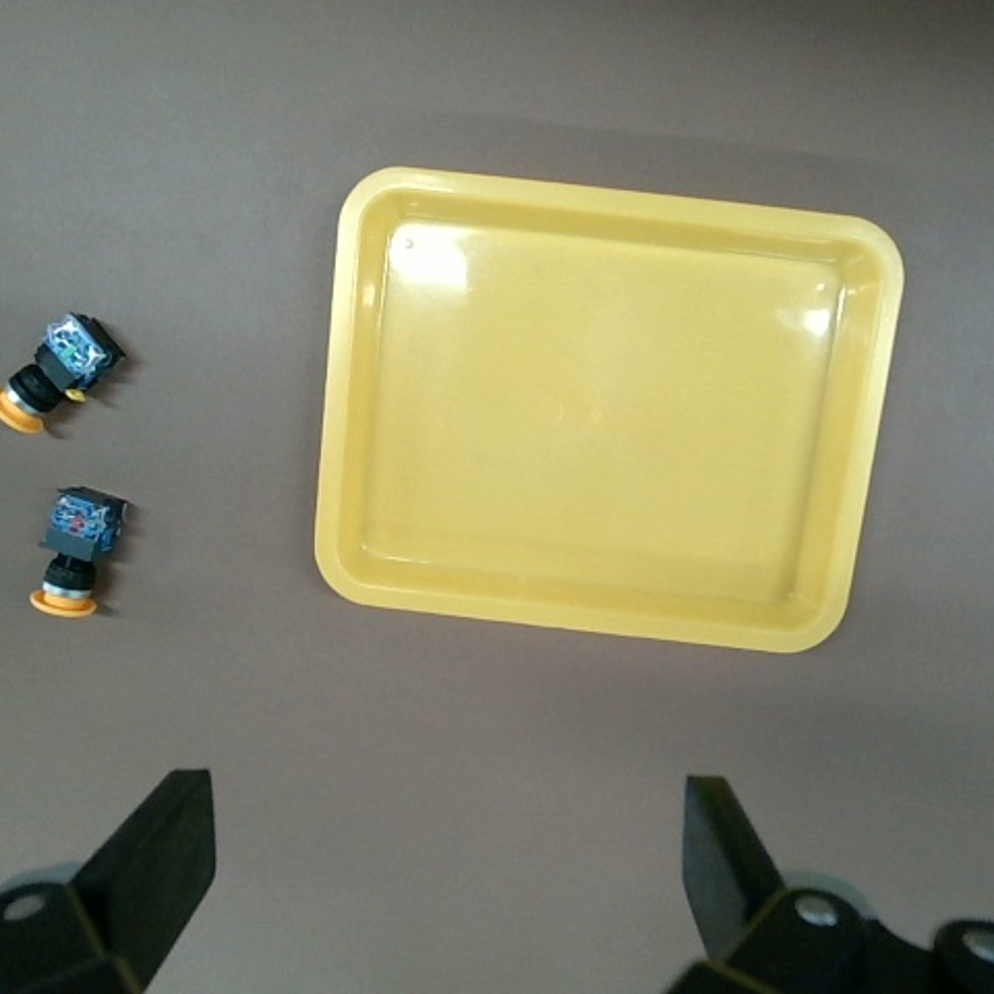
1. What's the hand-relative offset to the yellow tray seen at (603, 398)? Give it in metres. Roughly is fine.
0.07 metres right, then 0.08 metres up, then 0.36 metres forward
